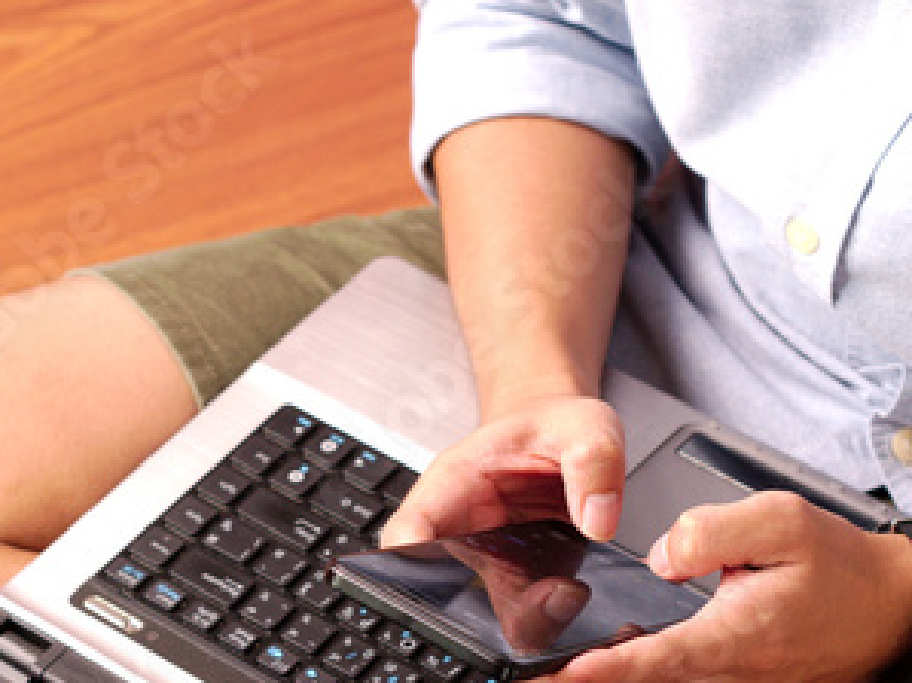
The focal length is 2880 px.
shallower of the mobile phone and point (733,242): the mobile phone
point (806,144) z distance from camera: 117.2 cm
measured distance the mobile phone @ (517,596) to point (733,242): 28.0 cm
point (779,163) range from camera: 118.7 cm
